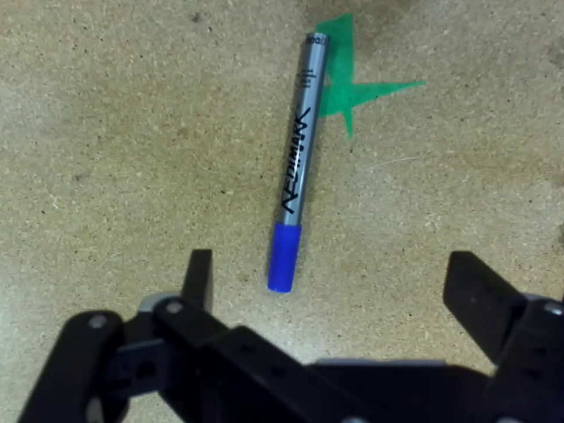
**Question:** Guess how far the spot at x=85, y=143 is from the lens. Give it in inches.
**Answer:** 11.1 in

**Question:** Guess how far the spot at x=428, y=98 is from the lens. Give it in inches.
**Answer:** 11.6 in

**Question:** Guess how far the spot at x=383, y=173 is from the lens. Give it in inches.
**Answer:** 11.8 in

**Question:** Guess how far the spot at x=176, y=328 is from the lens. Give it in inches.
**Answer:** 4.1 in

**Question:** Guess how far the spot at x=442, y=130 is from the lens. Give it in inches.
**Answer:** 11.8 in

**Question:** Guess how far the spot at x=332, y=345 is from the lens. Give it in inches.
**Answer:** 12.5 in

